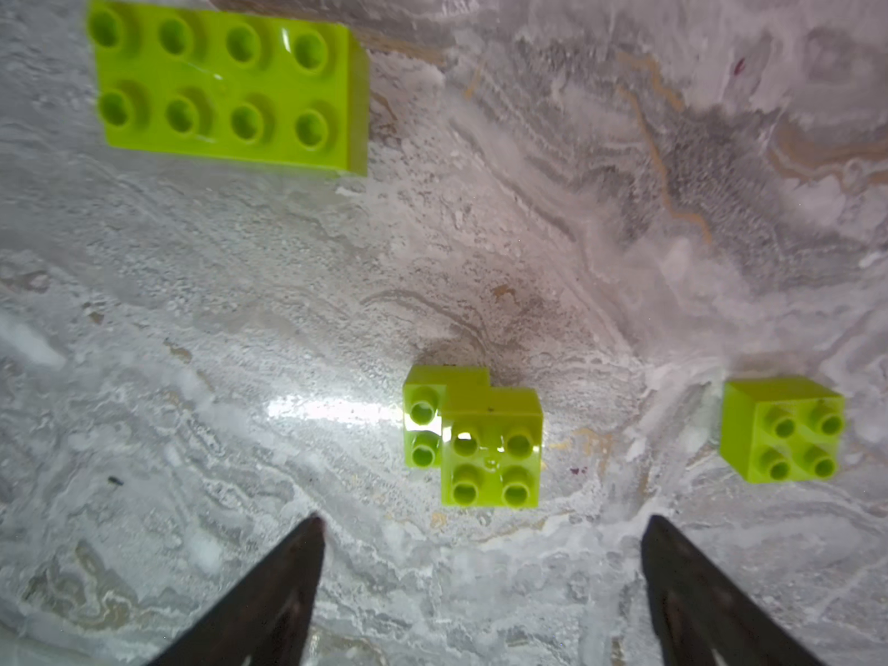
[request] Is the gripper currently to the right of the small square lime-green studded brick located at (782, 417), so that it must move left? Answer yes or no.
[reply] No.
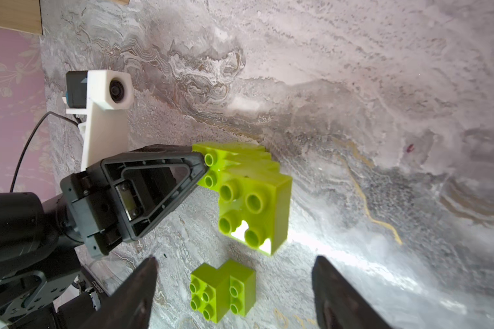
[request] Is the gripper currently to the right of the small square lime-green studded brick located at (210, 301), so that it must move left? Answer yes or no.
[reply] Yes.
